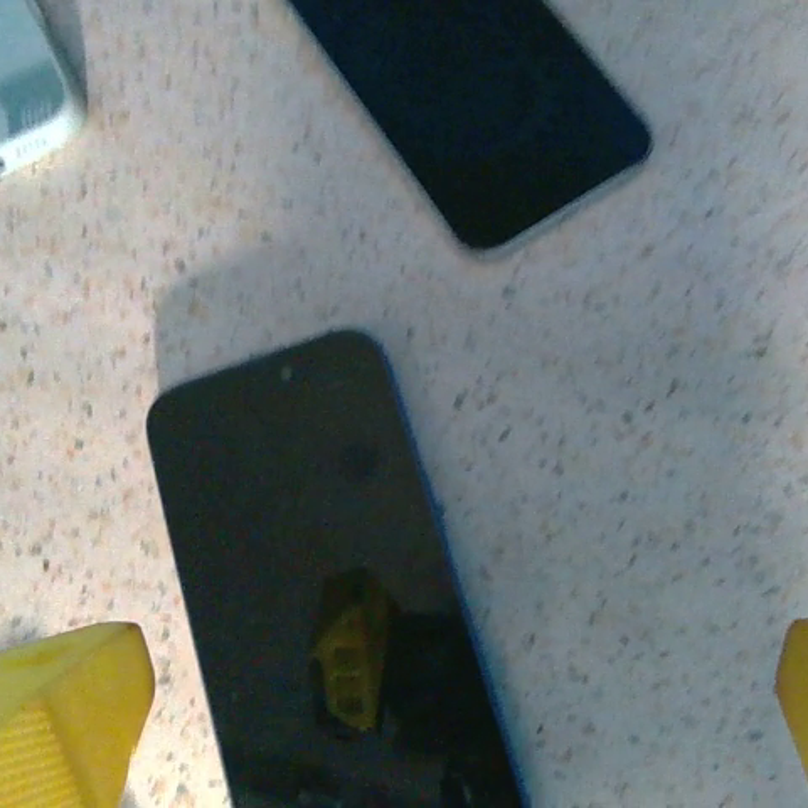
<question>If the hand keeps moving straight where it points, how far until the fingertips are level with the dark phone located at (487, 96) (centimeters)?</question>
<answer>15.7</answer>
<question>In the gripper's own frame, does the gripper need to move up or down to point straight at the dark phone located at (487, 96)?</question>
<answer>up</answer>
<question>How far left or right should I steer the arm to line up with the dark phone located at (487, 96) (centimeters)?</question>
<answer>right by 0.8</answer>
